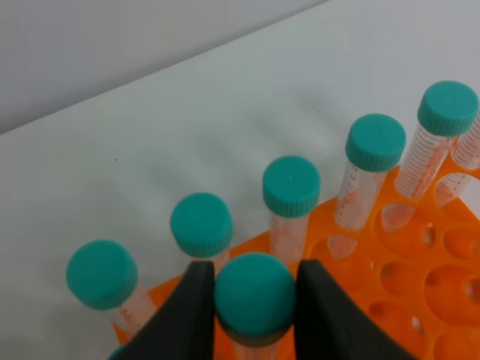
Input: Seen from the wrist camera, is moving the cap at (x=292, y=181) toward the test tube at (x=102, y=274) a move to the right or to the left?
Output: left
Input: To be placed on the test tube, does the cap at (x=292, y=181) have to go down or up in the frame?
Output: down
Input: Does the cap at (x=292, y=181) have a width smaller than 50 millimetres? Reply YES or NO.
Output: YES
